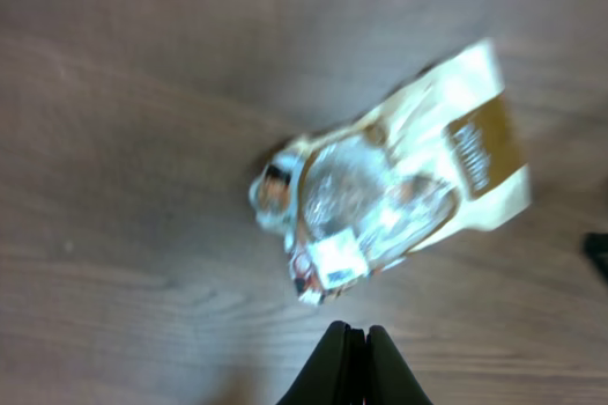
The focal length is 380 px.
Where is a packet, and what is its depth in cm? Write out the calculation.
Location: (376, 185)
Opposite edges: (285, 240), (508, 123)
Size in the image = sqrt((508 - 285)**2 + (240 - 123)**2) = 252 px
Actual size ~ 20.4 cm
Distance from the camera = focal length * actual size / size in the image = 380 * 20.4 / 252 = 30.8 cm
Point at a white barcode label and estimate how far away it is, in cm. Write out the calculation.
Location: (335, 252)
Opposite edges: (317, 268), (360, 250)
Size in the image = sqrt((360 - 317)**2 + (268 - 250)**2) = 47 px
Actual size ~ 3.7 cm
Distance from the camera = focal length * actual size / size in the image = 380 * 3.7 / 47 = 29.9 cm
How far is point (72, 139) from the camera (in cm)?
28.0
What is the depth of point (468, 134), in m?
0.29
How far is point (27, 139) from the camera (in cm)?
27.6
